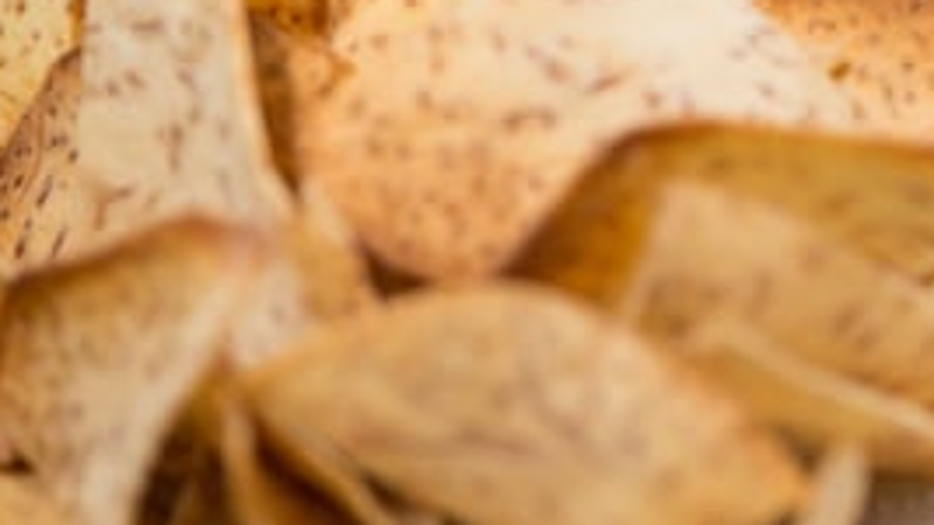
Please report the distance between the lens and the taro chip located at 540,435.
About 45.9 centimeters.
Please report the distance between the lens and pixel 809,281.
About 47.4 centimeters.
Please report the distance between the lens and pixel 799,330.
About 47.7 centimeters.
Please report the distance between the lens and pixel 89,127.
About 51.2 centimeters.
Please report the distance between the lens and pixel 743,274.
About 47.3 centimeters.
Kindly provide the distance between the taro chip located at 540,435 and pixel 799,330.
About 3.3 centimeters.
